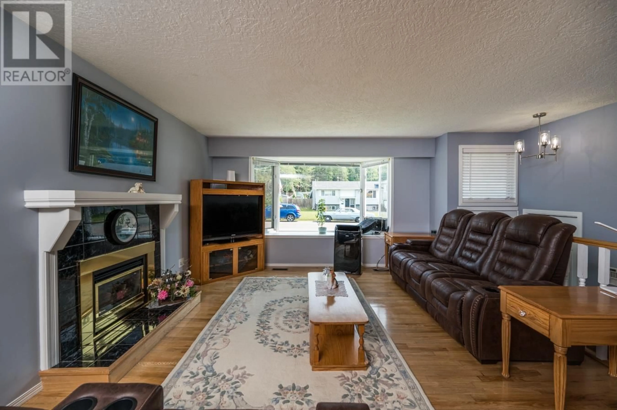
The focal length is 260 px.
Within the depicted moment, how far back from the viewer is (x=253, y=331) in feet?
8.29

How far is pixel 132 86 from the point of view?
8.52 ft

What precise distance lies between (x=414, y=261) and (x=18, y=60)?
13.3ft

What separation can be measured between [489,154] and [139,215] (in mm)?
5184

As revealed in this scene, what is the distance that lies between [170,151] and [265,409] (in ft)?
10.4

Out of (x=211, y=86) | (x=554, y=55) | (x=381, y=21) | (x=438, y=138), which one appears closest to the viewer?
(x=381, y=21)

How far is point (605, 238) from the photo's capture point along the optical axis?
9.70 ft

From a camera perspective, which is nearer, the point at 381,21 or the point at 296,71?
the point at 381,21

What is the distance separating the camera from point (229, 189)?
4391 mm

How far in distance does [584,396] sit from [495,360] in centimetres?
49

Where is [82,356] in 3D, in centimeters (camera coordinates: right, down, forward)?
(-170, 114, 192)

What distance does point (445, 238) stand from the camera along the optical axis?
12.3ft

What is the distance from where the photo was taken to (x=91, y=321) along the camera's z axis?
2.15 metres

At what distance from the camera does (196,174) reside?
4.27m

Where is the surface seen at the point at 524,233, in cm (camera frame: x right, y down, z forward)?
(213, 28, 253)

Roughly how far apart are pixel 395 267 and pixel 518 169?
2663 millimetres

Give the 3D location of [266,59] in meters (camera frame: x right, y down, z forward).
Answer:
(-0.33, -1.15, 2.03)

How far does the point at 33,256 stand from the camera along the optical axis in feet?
5.65

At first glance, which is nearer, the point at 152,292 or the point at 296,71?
the point at 296,71

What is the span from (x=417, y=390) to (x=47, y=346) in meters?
2.59

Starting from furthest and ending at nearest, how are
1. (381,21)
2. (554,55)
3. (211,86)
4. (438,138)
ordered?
1. (438,138)
2. (211,86)
3. (554,55)
4. (381,21)

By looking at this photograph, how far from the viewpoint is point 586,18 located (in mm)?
1553

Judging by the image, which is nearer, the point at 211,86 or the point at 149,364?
the point at 149,364
